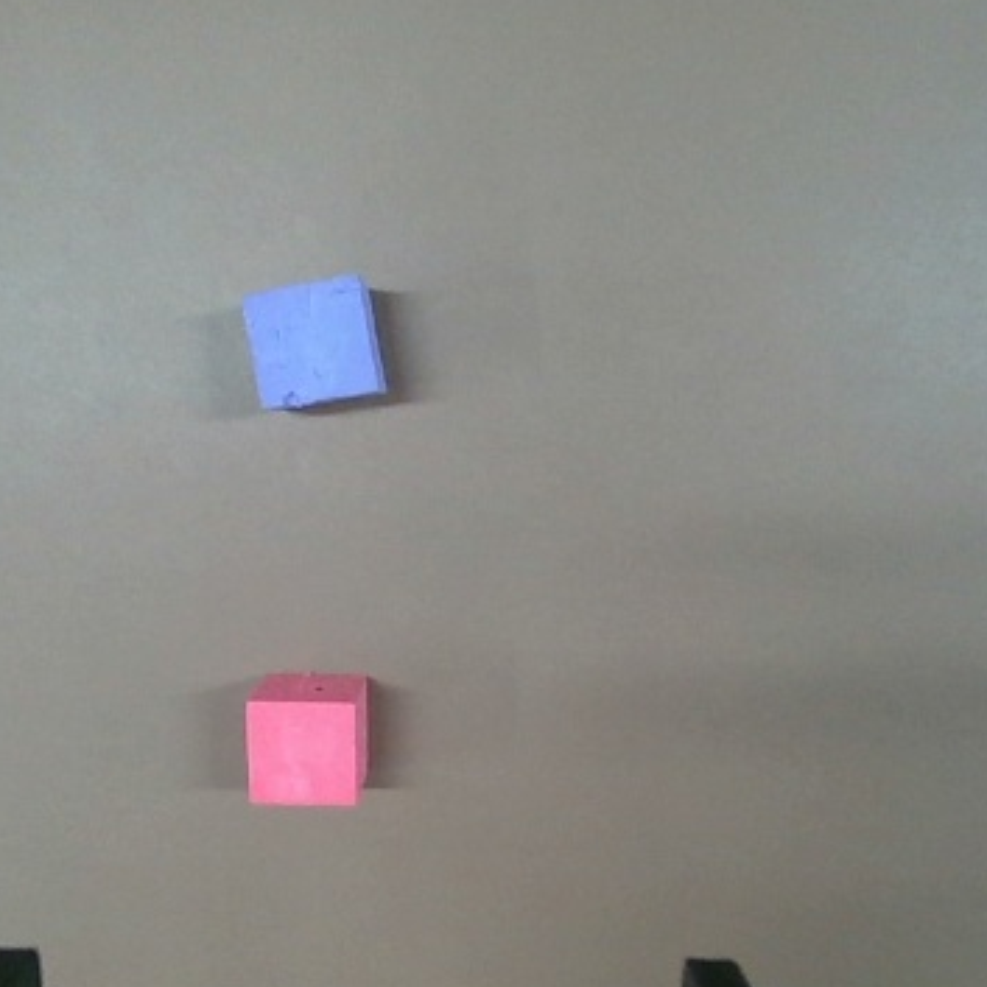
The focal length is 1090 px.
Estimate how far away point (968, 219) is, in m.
0.579
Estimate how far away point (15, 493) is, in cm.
62.5
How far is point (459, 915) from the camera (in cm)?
66.3
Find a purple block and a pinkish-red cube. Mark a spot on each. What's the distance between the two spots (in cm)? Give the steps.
Purple block: pixel (314, 339), depth ~ 54.9 cm
Pinkish-red cube: pixel (306, 717), depth ~ 58.6 cm
Offset across the image ~ 19.5 cm
Depth offset = 58.6 - 54.9 = 3.7 cm
Straight-line distance = sqrt(offset across the image**2 + depth offset**2) = sqrt(19.5**2 + 3.7**2) = 19.8 cm
